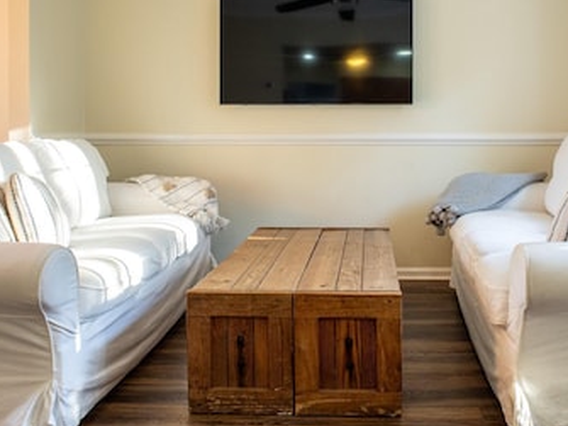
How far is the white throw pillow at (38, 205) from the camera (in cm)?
231.2
